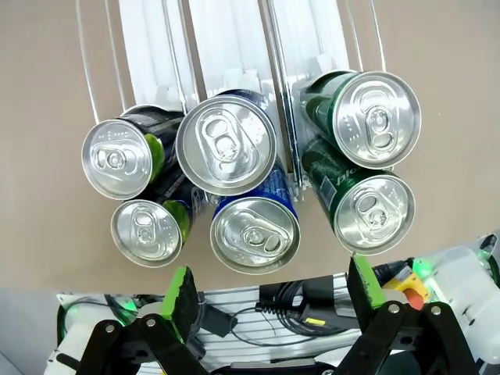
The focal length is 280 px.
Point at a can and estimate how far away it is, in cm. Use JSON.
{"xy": [254, 228], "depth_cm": 15.5}
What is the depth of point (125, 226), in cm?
18.1
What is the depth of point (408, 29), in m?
0.230
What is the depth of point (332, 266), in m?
0.329
